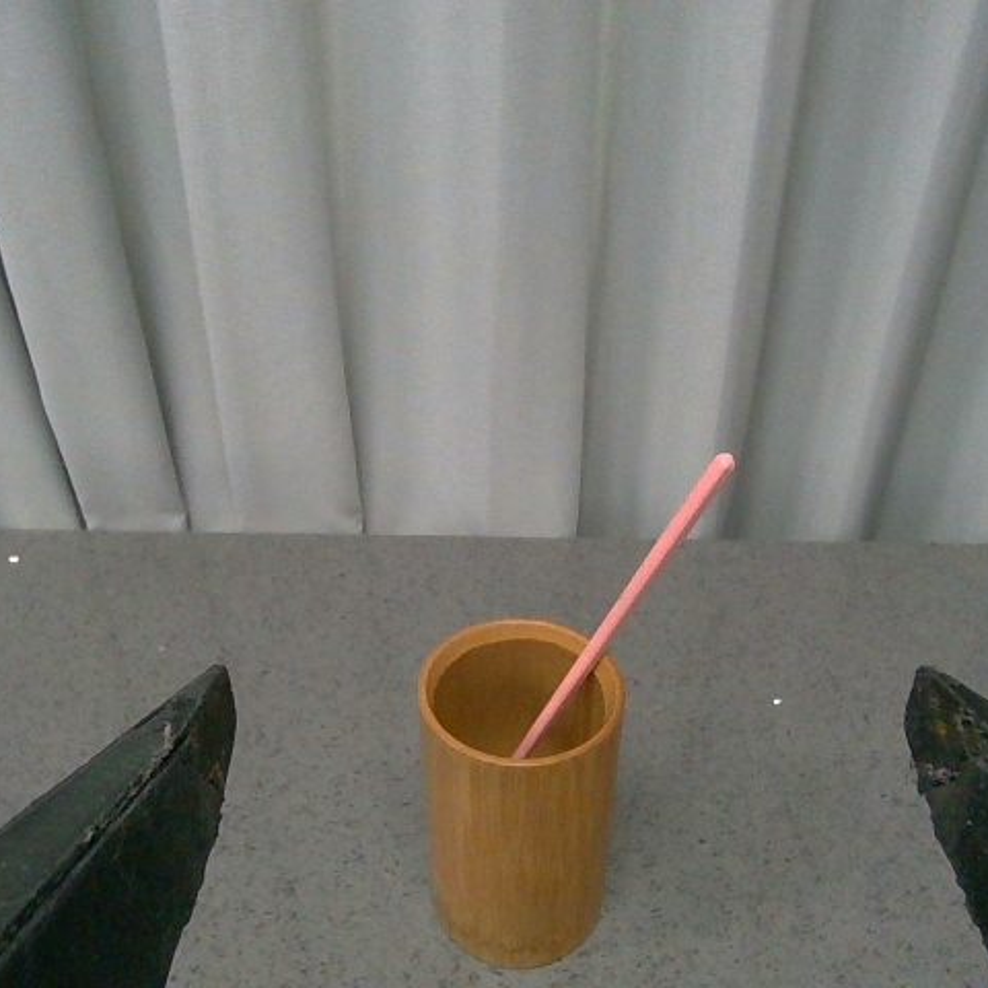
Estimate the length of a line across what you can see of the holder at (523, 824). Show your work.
Physical size ≈ 7.2 cm
Edge pixels: (429, 793), (614, 793)
Apparent size = 614 - 429 = 185 px
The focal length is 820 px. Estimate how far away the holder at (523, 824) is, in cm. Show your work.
Depth = focal length × physical size / apparent size = 820 × 7.2 / 185 = 31.9 cm
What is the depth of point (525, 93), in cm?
48.7
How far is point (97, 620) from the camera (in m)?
0.55
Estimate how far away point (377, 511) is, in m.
0.67
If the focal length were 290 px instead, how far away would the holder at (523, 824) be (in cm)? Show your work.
Depth = focal length × physical size / apparent size = 290 × 7.2 / 185 = 11.3 cm
